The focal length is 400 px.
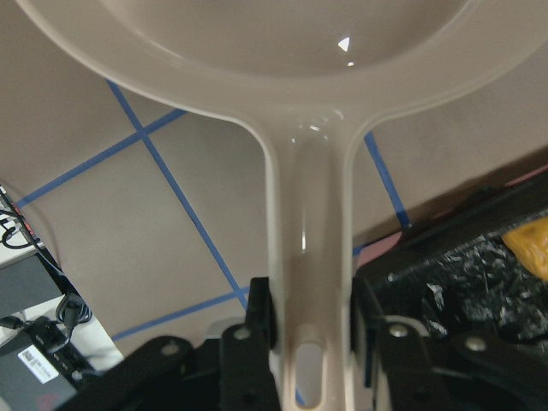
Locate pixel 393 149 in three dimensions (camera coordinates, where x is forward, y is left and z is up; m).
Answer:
(0.432, -0.121, 0.060)

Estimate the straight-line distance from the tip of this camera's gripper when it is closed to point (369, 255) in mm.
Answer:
315

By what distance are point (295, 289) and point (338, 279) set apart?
0.016 m

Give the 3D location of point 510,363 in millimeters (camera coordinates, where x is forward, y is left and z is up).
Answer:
(97, -56, -39)

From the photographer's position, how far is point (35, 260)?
61.1 centimetres

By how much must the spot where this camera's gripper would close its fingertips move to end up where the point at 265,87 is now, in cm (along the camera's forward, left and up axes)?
(1.7, 1.9, 9.0)

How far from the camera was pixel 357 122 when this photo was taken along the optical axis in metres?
0.143

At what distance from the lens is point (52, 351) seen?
681 mm

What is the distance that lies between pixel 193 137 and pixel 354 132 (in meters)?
0.358

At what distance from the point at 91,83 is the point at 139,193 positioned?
142 mm

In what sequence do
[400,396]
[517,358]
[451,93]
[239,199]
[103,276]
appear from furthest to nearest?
[103,276] > [239,199] > [451,93] > [517,358] > [400,396]

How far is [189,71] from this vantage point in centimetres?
17.7

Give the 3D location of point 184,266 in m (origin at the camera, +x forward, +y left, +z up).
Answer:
(0.538, 0.130, -0.084)

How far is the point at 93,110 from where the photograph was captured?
0.484 m

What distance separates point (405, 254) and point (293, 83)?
0.287 metres

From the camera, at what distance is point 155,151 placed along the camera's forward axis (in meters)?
0.488

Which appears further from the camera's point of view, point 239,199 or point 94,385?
point 239,199

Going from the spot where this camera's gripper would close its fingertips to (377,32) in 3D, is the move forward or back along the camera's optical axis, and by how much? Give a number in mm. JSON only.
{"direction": "forward", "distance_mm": 26}

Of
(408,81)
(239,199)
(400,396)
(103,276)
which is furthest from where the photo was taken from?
(103,276)

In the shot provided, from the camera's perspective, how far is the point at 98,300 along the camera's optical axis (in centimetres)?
58.9

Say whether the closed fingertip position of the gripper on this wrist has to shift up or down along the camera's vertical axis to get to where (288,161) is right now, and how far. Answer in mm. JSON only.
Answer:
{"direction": "up", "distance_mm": 54}

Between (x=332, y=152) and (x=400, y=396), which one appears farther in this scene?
(x=332, y=152)

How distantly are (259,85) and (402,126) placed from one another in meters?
0.283

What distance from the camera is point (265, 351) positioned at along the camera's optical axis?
10.4 cm

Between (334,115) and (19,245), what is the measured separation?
62.0cm

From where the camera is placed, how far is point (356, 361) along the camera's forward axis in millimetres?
141
